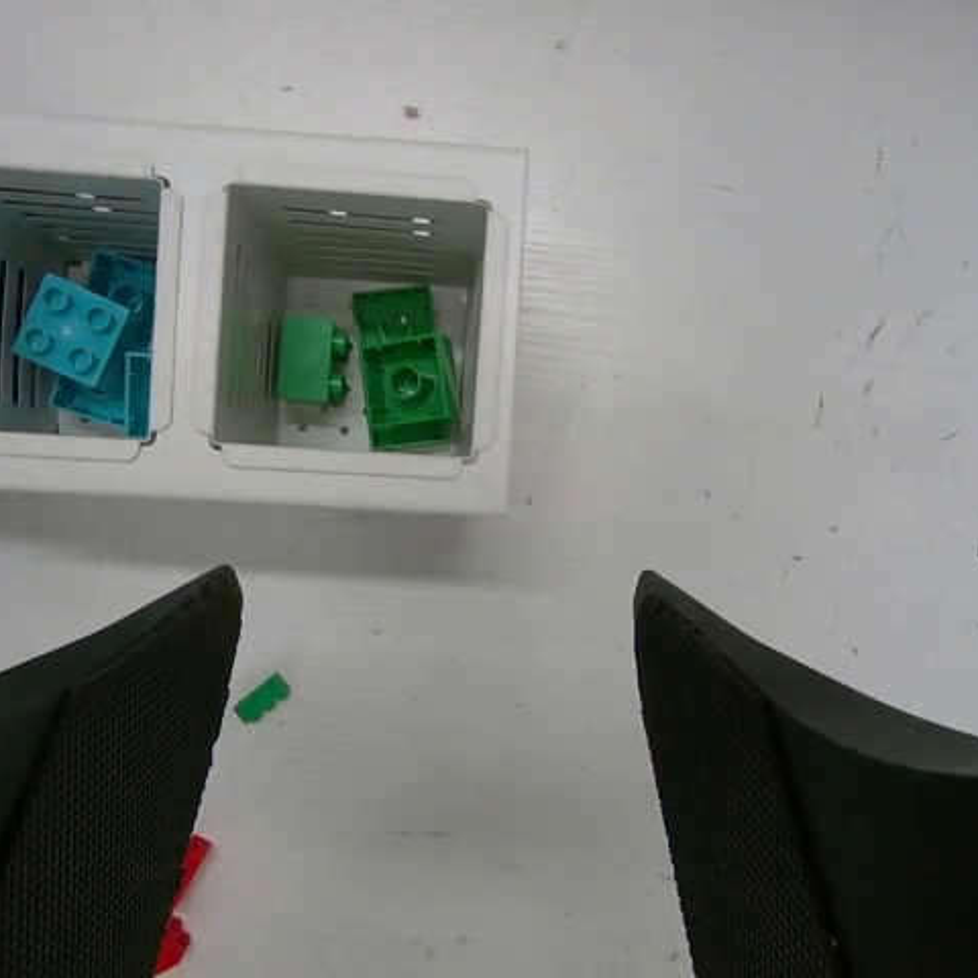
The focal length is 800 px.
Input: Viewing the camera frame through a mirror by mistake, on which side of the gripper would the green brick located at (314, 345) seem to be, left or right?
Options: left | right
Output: right
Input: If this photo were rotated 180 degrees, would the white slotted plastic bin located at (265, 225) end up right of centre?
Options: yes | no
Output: yes
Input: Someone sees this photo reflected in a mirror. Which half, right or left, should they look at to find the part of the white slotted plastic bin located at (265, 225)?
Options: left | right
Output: right
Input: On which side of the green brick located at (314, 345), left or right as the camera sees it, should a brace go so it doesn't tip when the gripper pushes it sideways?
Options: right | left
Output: left
